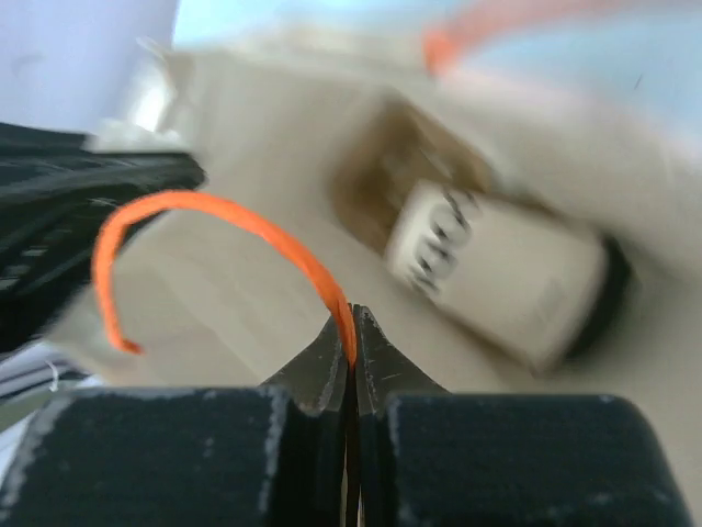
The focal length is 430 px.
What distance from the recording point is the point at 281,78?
429 mm

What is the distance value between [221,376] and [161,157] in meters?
0.259

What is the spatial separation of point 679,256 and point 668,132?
89 millimetres

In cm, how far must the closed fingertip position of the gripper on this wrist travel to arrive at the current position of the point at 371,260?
21.9

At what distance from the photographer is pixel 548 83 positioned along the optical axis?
32.8 cm

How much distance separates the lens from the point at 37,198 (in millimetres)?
105

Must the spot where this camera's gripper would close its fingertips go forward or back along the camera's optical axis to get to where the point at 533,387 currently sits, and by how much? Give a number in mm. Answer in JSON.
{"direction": "forward", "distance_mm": 163}

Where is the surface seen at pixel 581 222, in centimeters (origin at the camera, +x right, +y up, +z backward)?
(18.0, 2.5, -32.8)

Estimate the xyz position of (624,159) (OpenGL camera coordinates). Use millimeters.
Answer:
(203, 70, -311)

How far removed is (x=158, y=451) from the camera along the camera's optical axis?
0.102 feet

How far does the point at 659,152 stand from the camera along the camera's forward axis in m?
0.301

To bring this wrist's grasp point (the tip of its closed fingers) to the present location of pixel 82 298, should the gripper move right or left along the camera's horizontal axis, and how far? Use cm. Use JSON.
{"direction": "left", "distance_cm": 8.4}

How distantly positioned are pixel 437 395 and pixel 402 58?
393 millimetres

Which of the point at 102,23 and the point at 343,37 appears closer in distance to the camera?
the point at 343,37

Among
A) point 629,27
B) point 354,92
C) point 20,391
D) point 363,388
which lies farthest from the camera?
point 20,391

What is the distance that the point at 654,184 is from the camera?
1.001 ft

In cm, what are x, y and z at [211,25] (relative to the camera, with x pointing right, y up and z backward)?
(-15.0, 24.8, -46.6)

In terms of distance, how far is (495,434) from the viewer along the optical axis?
0.031 metres

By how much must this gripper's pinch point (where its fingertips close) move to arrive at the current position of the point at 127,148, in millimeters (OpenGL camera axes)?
(-61, 47, 29)

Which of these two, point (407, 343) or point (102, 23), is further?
point (102, 23)

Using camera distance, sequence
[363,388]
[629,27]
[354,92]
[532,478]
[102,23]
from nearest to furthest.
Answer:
[532,478]
[363,388]
[629,27]
[354,92]
[102,23]

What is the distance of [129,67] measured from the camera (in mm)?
522

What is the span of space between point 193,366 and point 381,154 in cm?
24.1

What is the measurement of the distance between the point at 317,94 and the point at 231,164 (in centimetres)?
11.0

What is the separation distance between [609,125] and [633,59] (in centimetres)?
4.6

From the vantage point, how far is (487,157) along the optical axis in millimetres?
355

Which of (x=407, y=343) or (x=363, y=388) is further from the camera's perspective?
(x=407, y=343)
